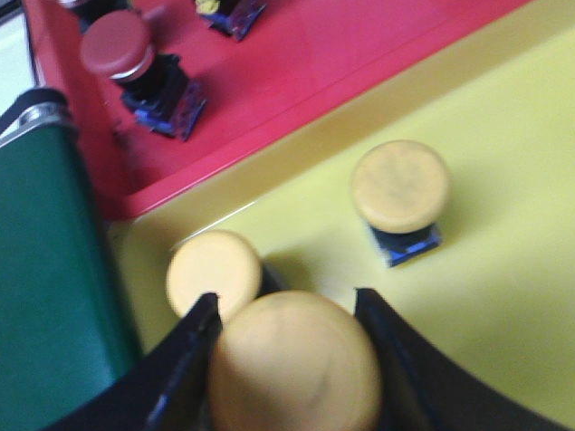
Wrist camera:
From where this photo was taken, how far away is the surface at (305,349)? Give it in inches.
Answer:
Approximately 3.5 inches
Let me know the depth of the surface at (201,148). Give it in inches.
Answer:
Approximately 11.1 inches
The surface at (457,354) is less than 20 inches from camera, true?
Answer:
Yes
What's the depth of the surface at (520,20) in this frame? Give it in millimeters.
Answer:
Approximately 235 millimeters
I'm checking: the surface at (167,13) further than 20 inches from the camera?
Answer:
No
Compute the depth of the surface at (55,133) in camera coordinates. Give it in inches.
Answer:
Approximately 8.9 inches
